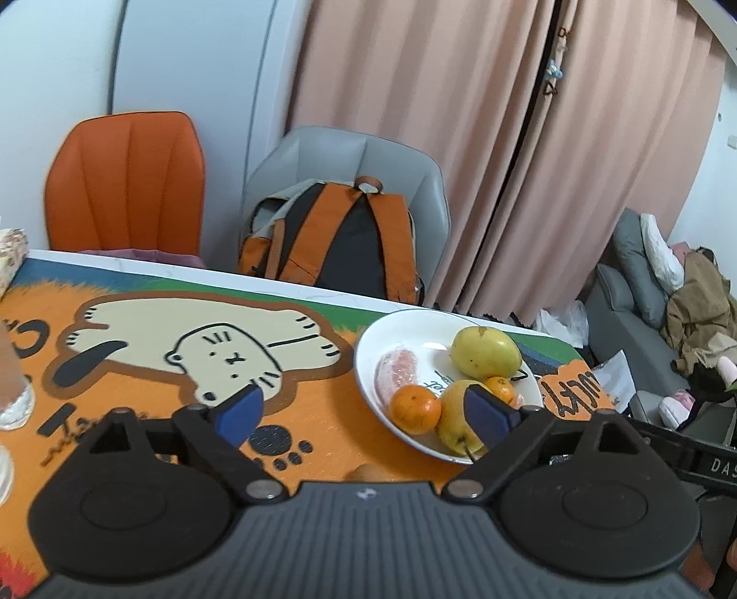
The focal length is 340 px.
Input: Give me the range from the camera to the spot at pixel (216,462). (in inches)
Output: 2.6 in.
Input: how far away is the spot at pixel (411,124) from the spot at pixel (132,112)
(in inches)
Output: 40.5 in.
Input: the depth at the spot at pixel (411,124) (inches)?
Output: 48.8 in.
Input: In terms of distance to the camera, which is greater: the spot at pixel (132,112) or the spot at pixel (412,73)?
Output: The spot at pixel (412,73).
